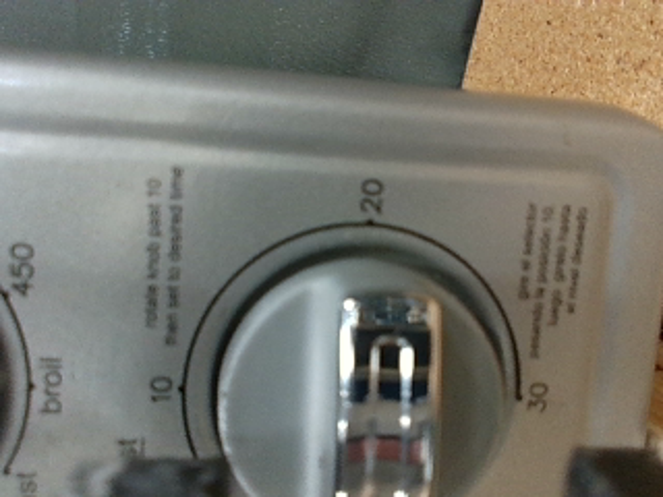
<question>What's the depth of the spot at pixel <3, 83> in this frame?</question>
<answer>7.1 centimeters.</answer>
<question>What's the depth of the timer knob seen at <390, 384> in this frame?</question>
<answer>6.7 centimeters.</answer>
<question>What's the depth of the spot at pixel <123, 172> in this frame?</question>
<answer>7.4 centimeters.</answer>
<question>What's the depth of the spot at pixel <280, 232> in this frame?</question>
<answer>7.7 centimeters.</answer>
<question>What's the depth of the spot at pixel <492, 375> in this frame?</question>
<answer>8.0 centimeters.</answer>
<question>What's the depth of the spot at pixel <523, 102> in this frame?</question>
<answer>8.1 centimeters.</answer>
